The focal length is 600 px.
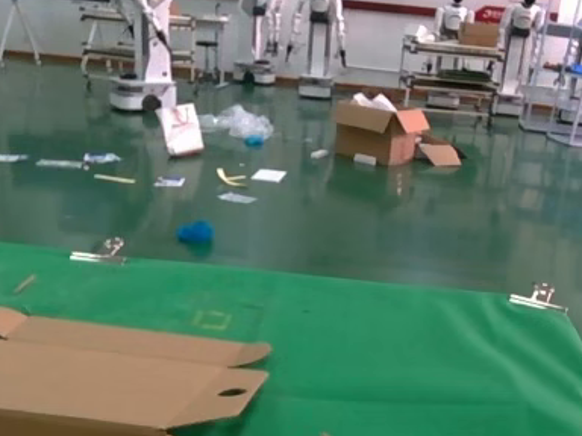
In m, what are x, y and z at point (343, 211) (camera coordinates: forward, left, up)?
(3.417, -0.305, 0.038)

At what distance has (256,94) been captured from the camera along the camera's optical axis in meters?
7.040

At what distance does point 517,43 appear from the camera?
651.5cm

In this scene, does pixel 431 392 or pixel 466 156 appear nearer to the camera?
pixel 431 392

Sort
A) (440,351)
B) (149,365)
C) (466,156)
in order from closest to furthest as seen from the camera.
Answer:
(149,365)
(440,351)
(466,156)

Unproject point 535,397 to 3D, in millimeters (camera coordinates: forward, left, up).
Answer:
(554, -240, -177)

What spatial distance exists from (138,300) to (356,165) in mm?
3760

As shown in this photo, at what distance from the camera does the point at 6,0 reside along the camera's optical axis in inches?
294.90

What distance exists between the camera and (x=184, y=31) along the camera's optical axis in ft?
23.792

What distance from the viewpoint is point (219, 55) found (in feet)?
24.791

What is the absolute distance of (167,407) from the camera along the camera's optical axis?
1.547ft

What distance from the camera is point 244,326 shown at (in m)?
0.682

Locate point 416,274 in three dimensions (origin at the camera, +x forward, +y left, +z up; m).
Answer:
(2.689, -0.576, -0.262)

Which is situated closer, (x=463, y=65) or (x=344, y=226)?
(x=344, y=226)

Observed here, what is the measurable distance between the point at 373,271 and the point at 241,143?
7.823 ft

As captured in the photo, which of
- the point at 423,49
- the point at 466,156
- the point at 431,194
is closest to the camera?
the point at 431,194

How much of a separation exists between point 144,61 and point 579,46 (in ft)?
14.848

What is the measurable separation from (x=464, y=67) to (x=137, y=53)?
3.554 metres

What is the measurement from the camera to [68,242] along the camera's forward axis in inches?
107.53

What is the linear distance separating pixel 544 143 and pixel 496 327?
18.650ft

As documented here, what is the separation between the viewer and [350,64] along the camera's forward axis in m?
7.152

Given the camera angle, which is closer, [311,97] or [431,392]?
[431,392]

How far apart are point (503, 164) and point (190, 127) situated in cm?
256.4
